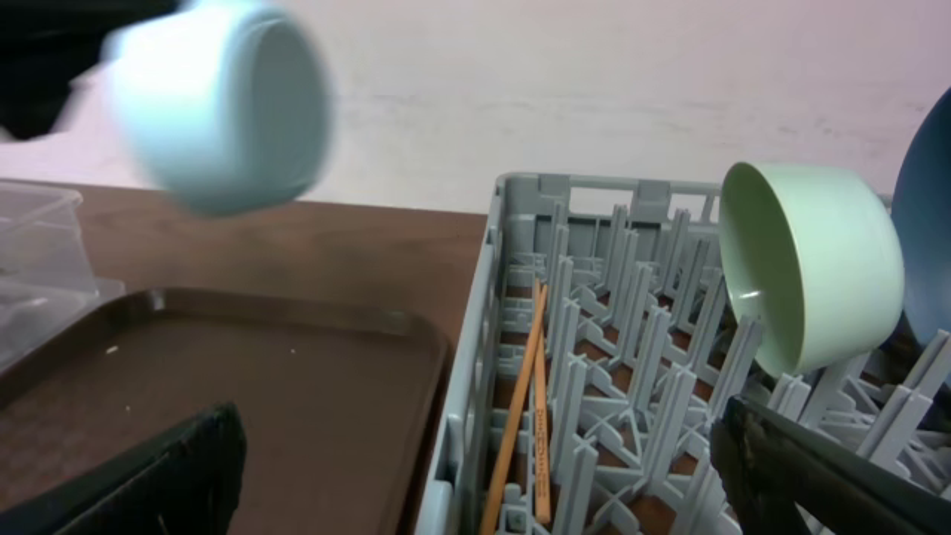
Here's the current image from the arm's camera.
The gap from the gripper tips to the blue dish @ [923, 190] is around 35 centimeters.
